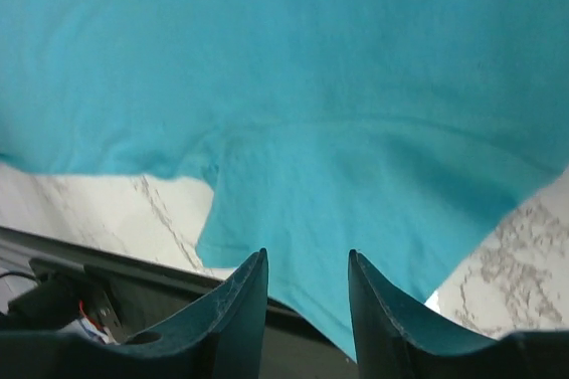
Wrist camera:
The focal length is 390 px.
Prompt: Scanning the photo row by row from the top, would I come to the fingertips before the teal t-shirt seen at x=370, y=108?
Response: no

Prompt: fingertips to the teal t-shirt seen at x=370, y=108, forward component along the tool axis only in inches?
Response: 2.7

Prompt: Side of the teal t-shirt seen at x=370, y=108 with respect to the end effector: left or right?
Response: right

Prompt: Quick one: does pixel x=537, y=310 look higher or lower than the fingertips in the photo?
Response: lower

